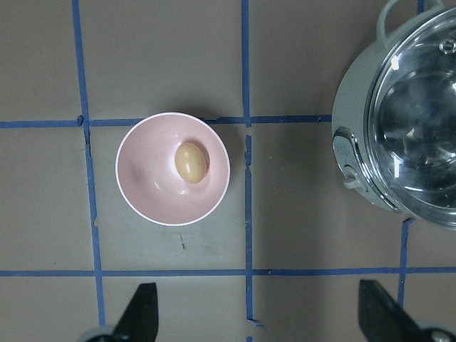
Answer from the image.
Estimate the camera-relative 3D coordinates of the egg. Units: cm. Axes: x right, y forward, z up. (-5.5, 45.9, 1.2)
